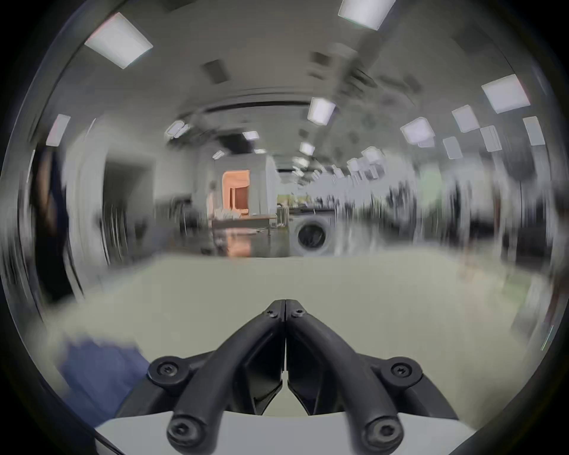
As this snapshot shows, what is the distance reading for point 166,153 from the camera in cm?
452.3

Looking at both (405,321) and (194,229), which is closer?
(405,321)

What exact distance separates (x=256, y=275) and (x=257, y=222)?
4.369 ft

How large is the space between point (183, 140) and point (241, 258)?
20.498ft

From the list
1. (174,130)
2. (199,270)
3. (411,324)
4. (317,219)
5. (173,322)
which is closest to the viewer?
(411,324)

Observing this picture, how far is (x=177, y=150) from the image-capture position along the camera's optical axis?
16.789 feet

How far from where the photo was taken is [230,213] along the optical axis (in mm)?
2152

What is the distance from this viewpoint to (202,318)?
425 millimetres

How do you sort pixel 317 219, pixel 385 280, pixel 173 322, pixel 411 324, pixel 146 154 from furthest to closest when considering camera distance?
pixel 146 154 → pixel 317 219 → pixel 385 280 → pixel 173 322 → pixel 411 324

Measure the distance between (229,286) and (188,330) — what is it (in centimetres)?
28.5

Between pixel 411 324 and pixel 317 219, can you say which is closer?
pixel 411 324

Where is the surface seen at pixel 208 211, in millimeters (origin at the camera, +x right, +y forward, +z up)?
(-3093, 6343, 670)

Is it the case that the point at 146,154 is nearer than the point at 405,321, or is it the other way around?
the point at 405,321

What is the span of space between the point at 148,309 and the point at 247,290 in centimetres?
39.3

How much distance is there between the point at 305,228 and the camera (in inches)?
84.38

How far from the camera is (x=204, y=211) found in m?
6.197

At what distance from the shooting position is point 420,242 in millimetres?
3121

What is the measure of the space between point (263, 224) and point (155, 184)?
15.015 ft

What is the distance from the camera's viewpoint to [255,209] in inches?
273.60

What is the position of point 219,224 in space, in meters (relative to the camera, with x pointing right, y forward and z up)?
(-0.836, 2.034, 0.041)

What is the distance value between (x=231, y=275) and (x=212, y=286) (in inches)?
4.67

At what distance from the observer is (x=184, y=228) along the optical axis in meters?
5.270

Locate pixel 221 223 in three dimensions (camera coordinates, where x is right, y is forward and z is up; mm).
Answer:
(-795, 2023, 59)
